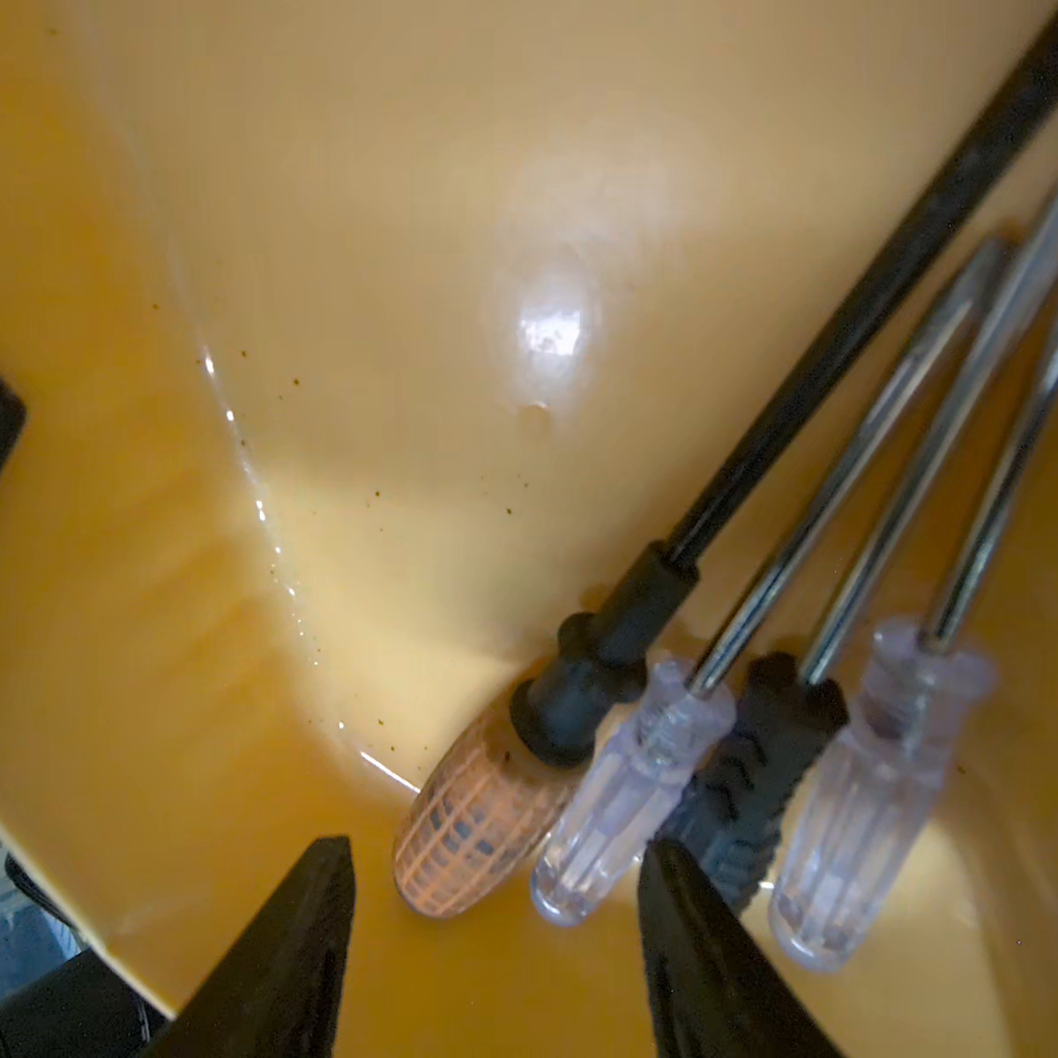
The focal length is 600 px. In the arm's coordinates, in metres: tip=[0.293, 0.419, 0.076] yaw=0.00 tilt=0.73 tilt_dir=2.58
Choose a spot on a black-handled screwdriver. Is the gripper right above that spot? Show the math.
Black-handled screwdriver: at (755, 760)
Going straight down, the gripper lands at: (548, 814)
Offset right in the picture ≈ 0.032 m
Offset up in the picture ≈ 0.015 m
Picture right, in the arm's axes = (cos(yaw), sin(yaw)) = (cos(0.00), sin(0.00)) = (1.000, 0.000)
Picture up, in the arm's axes = (-sin(yaw), cos(yaw)) = (0.000, 1.000)
Move = offset right × picture right + offset up × picture up = 0.032 × (1.000, 0.000) + 0.015 × (0.000, 1.000) = (0.032, 0.015) m
Target = tip + move = (0.293, 0.419) + (0.032, 0.015) = (0.325, 0.434) m
Distance to move = √(0.032² + 0.015²) = 0.035 m
Lined up (within 0.02 m)? 0.035 ≥ 0.02, so no
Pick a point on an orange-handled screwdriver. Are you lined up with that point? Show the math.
Orange-handled screwdriver: at (473, 826)
Going straight down, the gripper lands at: (548, 814)
Offset right in the picture ≈ -0.013 m
Offset up in the picture ≈ -0.004 m
Picture right, in the arm's axes = (cos(yaw), sin(yaw)) = (cos(0.00), sin(0.00)) = (1.000, 0.000)
Picture up, in the arm's axes = (-sin(yaw), cos(yaw)) = (0.000, 1.000)
Move = offset right × picture right + offset up × picture up = -0.013 × (1.000, 0.000) + (-0.004) × (0.000, 1.000) = (-0.013, -0.004) m
Target = tip + move = (0.293, 0.419) + (-0.013, -0.004) = (0.280, 0.415) m
Distance to move = √((-0.013)² + (-0.004)²) = 0.014 m
Lined up (within 0.02 m)? 0.014 < 0.02, so yes
